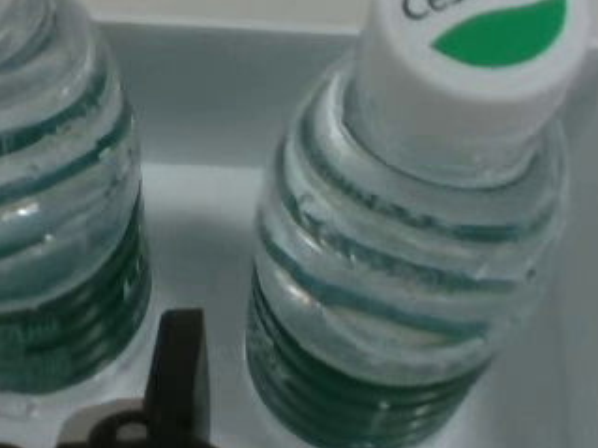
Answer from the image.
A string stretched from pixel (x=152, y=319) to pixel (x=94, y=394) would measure 2.9 cm.
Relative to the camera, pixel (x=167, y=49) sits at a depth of 29.8 cm.
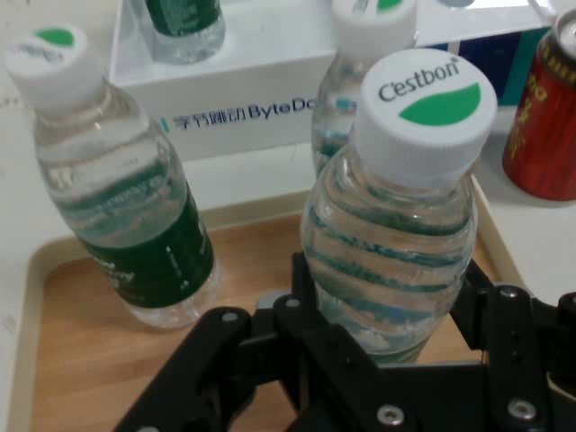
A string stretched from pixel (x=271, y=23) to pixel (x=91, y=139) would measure 32.7 cm.
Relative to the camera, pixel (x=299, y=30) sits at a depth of 49.3 cm.
